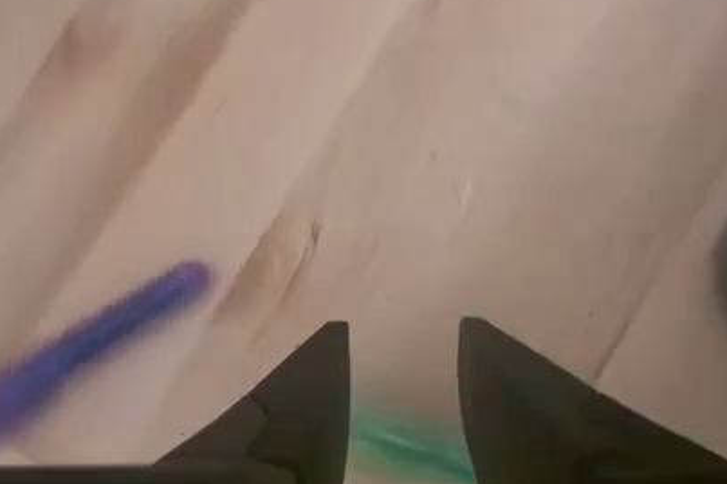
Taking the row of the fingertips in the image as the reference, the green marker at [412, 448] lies below it.
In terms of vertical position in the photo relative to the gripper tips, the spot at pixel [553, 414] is further down.
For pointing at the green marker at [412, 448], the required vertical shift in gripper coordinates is down.
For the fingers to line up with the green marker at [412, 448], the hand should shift 0.5 centimeters right.
